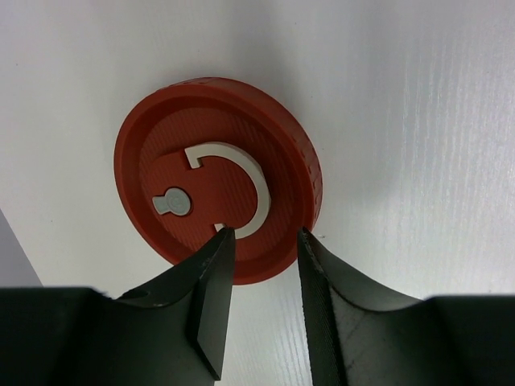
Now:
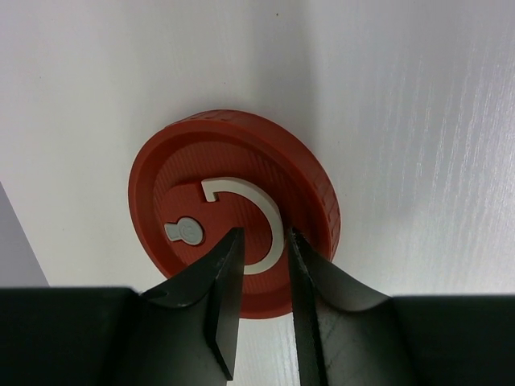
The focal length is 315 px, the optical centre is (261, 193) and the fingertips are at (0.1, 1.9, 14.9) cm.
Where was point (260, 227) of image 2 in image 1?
[245, 190]
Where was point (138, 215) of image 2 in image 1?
[125, 191]
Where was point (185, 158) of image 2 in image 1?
[168, 127]
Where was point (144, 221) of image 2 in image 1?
[132, 197]
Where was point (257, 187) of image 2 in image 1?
[241, 150]
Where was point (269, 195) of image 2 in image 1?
[252, 157]
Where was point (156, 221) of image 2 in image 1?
[144, 196]
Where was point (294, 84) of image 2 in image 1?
[267, 47]
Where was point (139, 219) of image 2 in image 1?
[127, 195]
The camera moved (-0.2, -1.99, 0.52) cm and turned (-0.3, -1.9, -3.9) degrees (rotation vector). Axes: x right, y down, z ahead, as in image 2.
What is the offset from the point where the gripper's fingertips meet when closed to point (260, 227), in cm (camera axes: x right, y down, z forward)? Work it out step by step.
Match in image 1: (245, 190)
Lens distortion: small
Without the rotation = (245, 190) rotated by (0.3, 1.9, 3.9) degrees = (256, 188)
Disparity in y = 188 − 227 = -39 px
Pixels from centre = 188 − 193 = -5 px
Depth = (focal length × move down − pixels from centre × move ahead) / disparity = (315 × (-1.99) − (-5) × 0.52) / (-39) = (-626.85 − (-2.6)) / (-39) = -624.25 / (-39) = 16.0 cm
Right of the camera = (x − centre x) × depth / focal length = (260 − 261) × 16.0 / 315 = -0.1 cm
Down from the camera = (y − centre y) × depth / focal length = (227 − 193) × 16.0 / 315 = 1.7 cm
Offset = (right, down, depth) − fingertips = (-0.1, 1.7, 16.0) − (0.1, 1.9, 14.9) = (-0.2, -0.2, 1.1) cm
Between the fingers? maybe
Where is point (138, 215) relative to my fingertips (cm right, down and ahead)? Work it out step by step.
Match in image 1: (125, 191)
Lens distortion: small
Without the rotation = (125, 191) rotated by (0.3, 1.9, 3.9) degrees = (138, 181)
Disparity in y = 181 − 215 = -34 px
Pixels from centre = 181 − 193 = -12 px
Depth = (focal length × move down − pixels from centre × move ahead) / disparity = (315 × (-1.99) − (-12) × 0.52) / (-34) = (-626.85 − (-6.24)) / (-34) = -620.61 / (-34) = 18.3 cm
Right of the camera = (x − centre x) × depth / focal length = (138 − 261) × 18.3 / 315 = -7.1 cm
Down from the camera = (y − centre y) × depth / focal length = (215 − 193) × 18.3 / 315 = 1.3 cm
Offset = (right, down, depth) − fingertips = (-7.1, 1.3, 18.3) − (0.1, 1.9, 14.9) = (-7.2, -0.6, 3.4) cm
Between the fingers? no
